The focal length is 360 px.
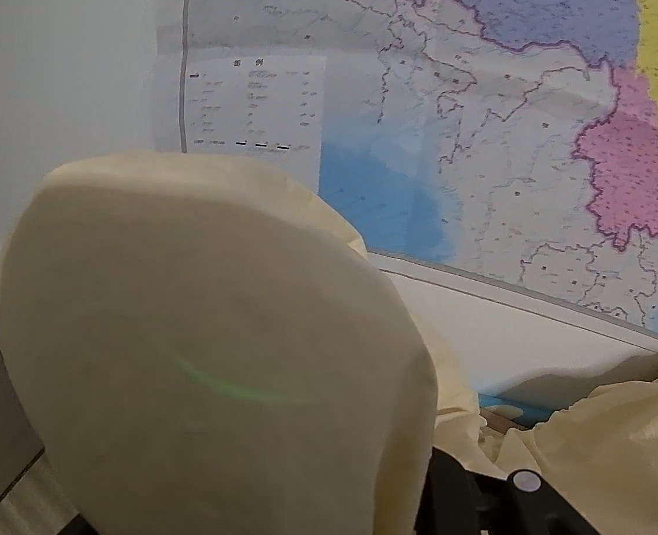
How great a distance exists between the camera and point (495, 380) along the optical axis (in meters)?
0.280

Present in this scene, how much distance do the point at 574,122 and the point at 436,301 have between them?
6.67 inches

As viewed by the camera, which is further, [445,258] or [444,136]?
[445,258]

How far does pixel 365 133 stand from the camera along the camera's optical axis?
233mm

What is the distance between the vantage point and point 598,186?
7.23 inches

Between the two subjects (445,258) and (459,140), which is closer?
(459,140)

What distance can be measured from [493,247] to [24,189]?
678mm

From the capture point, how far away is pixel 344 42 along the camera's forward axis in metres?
0.207

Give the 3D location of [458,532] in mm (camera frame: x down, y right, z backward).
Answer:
(51, 25, -52)

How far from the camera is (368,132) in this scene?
0.232 meters

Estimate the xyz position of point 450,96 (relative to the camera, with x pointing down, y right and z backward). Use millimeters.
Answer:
(-110, 77, -201)

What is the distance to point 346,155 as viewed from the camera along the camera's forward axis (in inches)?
9.67

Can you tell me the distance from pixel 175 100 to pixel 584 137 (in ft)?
1.041

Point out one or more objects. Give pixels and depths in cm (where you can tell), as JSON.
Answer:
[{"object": "large coloured wall map", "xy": [529, 98], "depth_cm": 18.1}, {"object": "cream garment", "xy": [220, 378]}]

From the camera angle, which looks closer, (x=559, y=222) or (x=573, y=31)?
(x=573, y=31)

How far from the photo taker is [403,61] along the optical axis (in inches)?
7.91

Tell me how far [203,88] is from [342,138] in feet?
0.418

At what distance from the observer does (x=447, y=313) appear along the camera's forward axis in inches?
10.66
